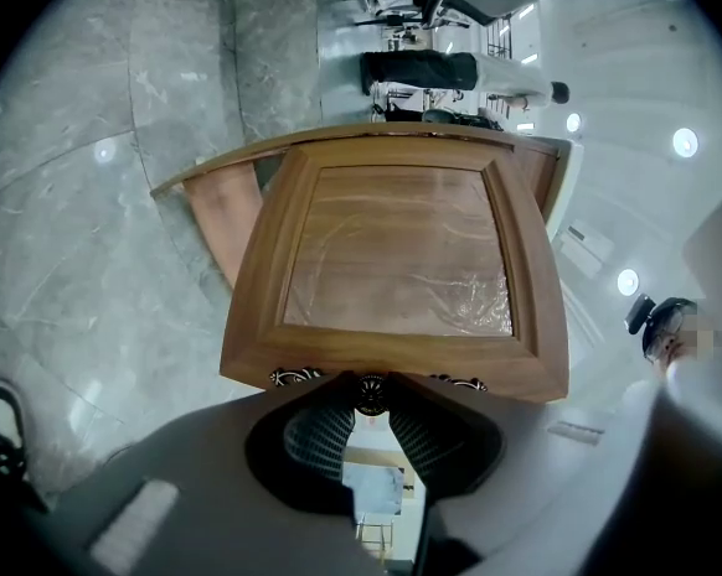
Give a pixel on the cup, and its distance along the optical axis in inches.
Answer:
I can't find the cup in this picture.
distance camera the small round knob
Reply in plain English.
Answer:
Roughly 3.9 inches from the viewpoint.
